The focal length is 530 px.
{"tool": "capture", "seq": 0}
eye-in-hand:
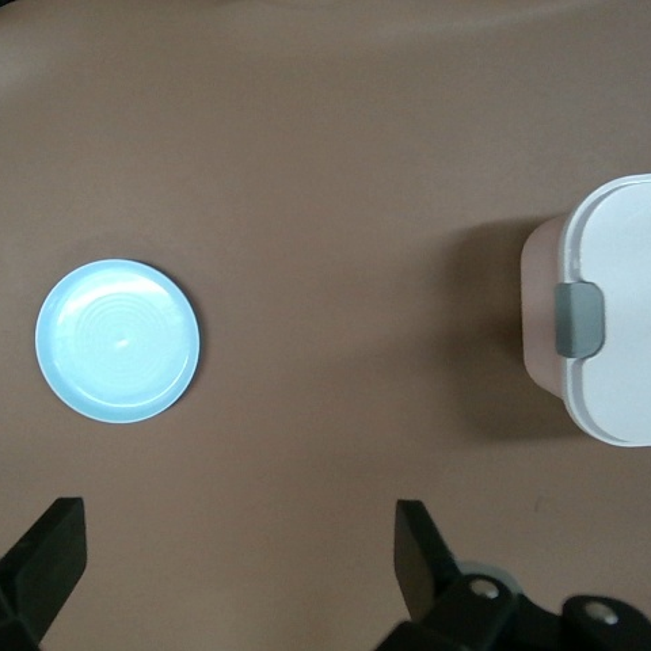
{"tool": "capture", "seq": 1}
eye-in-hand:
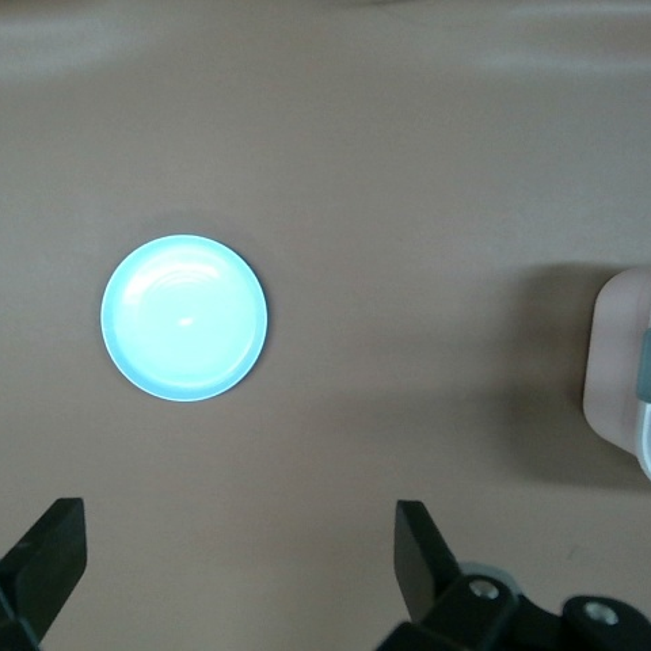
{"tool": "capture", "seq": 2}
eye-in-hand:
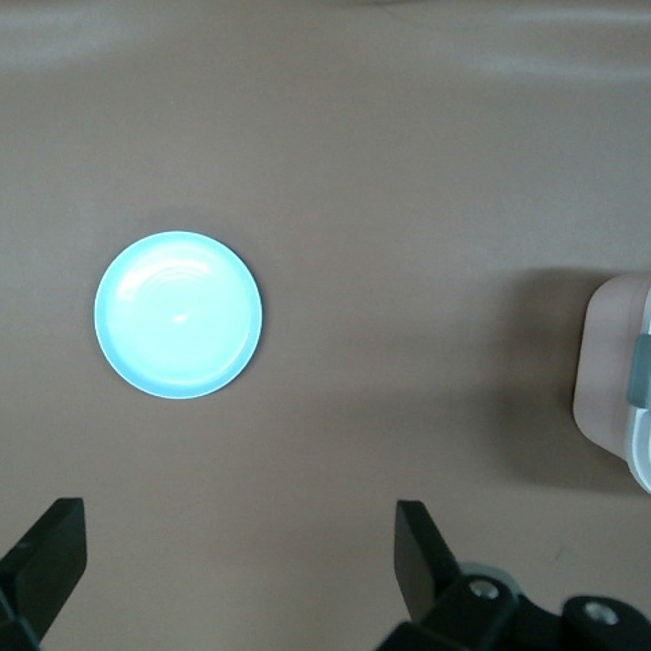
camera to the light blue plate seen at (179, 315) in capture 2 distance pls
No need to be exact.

It's 594 millimetres away.

